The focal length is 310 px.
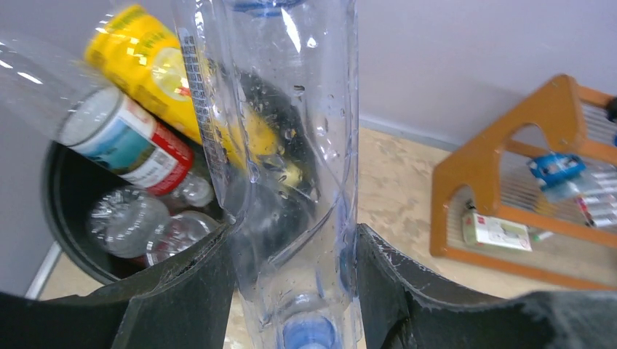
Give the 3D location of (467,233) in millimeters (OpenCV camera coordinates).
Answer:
(291, 104, 586)

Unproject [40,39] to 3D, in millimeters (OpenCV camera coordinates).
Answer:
(-198, -100, 226)

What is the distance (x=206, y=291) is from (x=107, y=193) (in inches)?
10.27

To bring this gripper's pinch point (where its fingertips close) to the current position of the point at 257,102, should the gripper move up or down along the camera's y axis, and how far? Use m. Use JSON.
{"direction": "up", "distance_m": 0.050}

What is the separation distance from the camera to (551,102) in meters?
0.394

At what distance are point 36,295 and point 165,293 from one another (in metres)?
0.538

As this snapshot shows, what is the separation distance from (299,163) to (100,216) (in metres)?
0.251

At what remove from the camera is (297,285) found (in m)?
0.133

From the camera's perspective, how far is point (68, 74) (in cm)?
23.1

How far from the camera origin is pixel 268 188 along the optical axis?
11.9 centimetres

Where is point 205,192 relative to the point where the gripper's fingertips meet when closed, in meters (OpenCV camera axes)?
(-0.111, -0.008, 0.196)

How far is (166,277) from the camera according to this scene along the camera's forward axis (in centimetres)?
8.3

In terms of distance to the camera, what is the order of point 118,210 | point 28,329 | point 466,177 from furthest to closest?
1. point 466,177
2. point 118,210
3. point 28,329

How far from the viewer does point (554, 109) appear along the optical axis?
38.4 cm

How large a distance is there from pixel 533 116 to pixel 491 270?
321 millimetres

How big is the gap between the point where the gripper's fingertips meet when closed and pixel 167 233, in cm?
15.6

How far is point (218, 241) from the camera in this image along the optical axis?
114 mm

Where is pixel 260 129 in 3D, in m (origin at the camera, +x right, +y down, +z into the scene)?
(-0.018, -0.017, 0.111)

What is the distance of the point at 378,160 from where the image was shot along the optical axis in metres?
0.644

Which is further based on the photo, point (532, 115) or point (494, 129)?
point (494, 129)

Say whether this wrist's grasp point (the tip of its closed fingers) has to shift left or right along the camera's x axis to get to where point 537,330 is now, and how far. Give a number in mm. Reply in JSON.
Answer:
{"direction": "right", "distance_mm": 32}

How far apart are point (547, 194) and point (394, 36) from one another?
33.7 centimetres

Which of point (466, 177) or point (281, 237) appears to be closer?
point (281, 237)

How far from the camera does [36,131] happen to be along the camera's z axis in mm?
415

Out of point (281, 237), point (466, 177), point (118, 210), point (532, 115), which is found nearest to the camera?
point (281, 237)

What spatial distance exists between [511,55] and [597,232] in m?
0.303

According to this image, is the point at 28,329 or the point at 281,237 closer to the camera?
the point at 28,329
